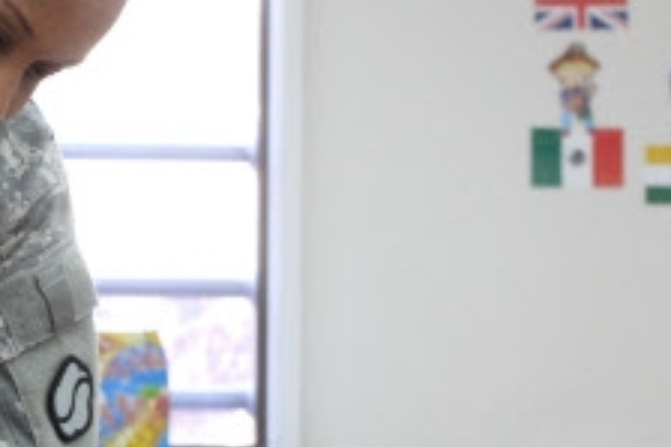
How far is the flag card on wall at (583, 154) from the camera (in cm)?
650.8
